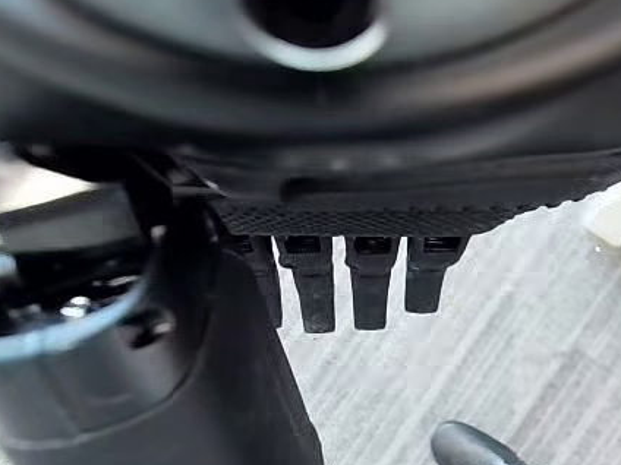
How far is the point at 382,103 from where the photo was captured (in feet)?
0.18

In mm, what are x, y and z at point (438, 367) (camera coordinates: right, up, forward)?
(181, -192, 594)

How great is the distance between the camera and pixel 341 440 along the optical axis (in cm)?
62.2

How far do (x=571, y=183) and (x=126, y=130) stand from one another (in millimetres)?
65

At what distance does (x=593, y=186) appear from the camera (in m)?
0.07

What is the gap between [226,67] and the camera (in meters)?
0.05

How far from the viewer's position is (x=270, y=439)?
7.0cm

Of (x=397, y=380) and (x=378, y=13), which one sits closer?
(x=378, y=13)

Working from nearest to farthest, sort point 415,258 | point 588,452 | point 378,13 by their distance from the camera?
point 378,13 < point 415,258 < point 588,452

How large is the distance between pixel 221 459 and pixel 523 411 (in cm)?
61.5

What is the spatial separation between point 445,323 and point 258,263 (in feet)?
1.73

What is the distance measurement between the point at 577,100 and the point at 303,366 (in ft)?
2.09

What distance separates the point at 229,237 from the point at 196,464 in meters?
0.04

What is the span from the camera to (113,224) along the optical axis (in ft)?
0.19

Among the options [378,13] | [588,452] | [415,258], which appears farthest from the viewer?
[588,452]

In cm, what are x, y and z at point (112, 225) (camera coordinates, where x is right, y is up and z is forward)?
(-2.5, 0.1, 5.9)

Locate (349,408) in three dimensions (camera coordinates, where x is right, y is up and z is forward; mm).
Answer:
(56, -260, 624)

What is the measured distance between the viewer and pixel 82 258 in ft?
0.20

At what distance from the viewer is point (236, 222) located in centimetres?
8.7

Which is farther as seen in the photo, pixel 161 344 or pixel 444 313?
pixel 444 313

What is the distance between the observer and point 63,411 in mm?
53

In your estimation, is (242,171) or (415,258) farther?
(415,258)

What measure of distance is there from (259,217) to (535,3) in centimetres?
5.3
